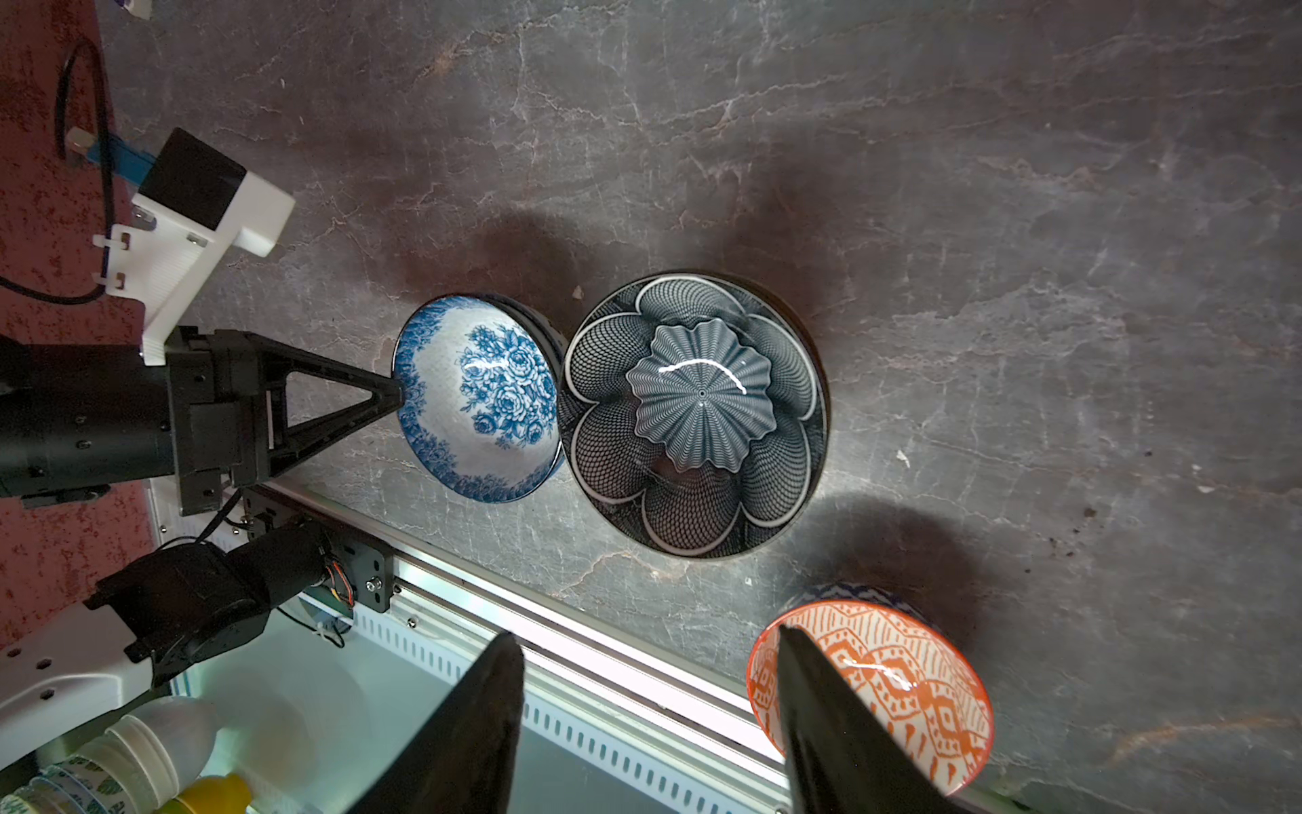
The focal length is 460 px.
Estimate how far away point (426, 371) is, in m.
0.295
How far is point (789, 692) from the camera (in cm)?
8.8
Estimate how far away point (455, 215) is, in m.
0.326
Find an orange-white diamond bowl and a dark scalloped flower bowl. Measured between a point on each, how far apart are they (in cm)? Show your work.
Orange-white diamond bowl: at (895, 699), depth ≈ 27.6 cm
Dark scalloped flower bowl: at (694, 416), depth ≈ 23.2 cm
Difference across the image ≈ 20.4 cm
Depth difference = 27.6 - 23.2 = 4.4 cm
Total distance = √(difference across the image² + depth difference²) = √(20.4² + 4.4²) = 20.9 cm
